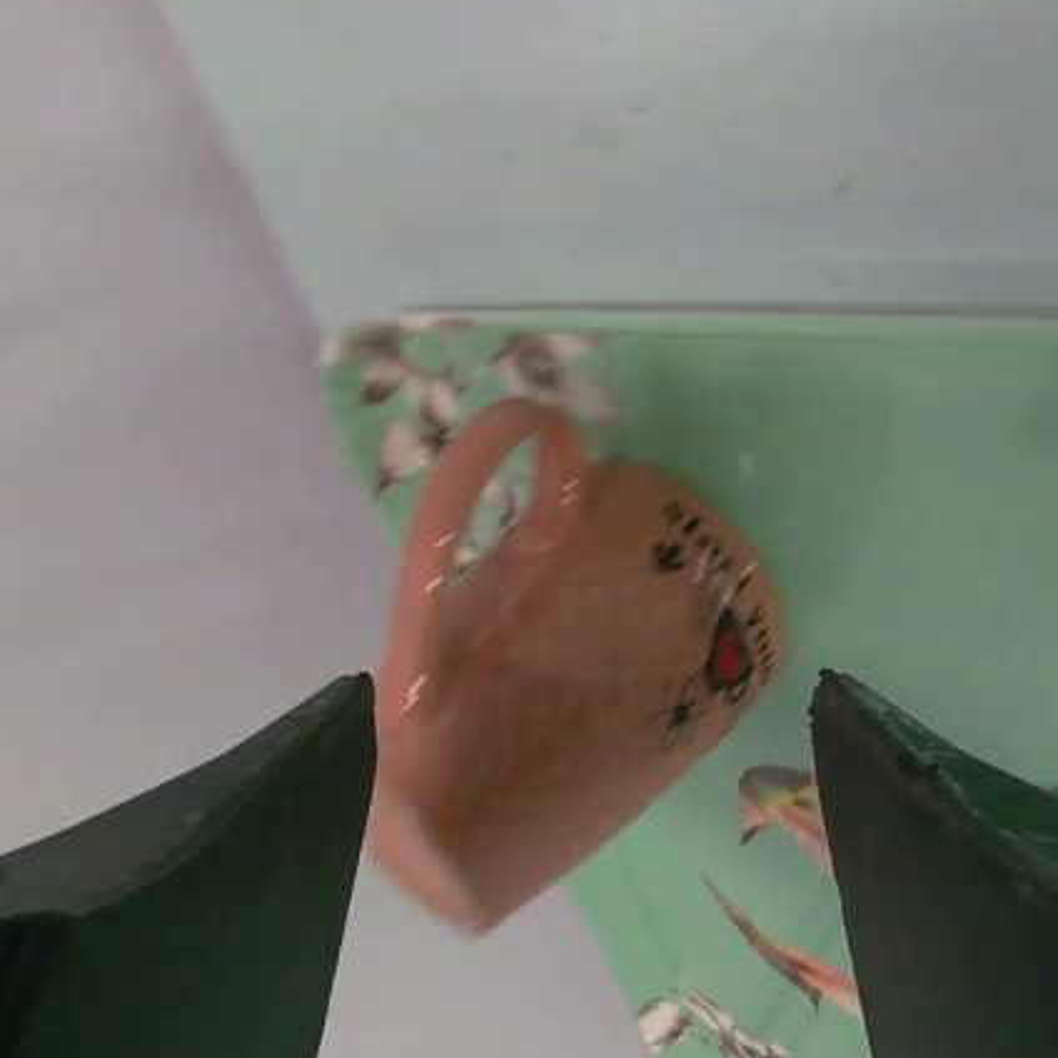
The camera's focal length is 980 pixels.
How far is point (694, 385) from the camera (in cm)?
18.7
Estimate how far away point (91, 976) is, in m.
0.069
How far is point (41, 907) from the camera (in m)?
0.067
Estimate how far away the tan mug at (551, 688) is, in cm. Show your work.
Physical size ≈ 7.2 cm
Edges: (404, 541), (658, 795)
Size in pixels = √((658 − 404)² + (795 − 541)²) = 359 px
Depth = focal length × physical size / size in pixels = 980 × 7.2 / 359 = 19.7 cm
